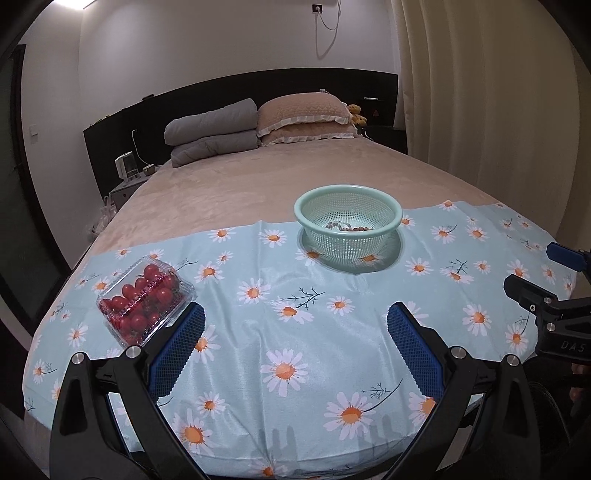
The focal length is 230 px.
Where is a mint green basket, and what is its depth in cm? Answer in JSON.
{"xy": [354, 205], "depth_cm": 51.3}
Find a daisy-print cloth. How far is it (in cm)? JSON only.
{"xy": [296, 382], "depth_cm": 23.2}
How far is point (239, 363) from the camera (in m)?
0.254
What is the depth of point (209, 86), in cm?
140.6
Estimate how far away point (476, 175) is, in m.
1.025
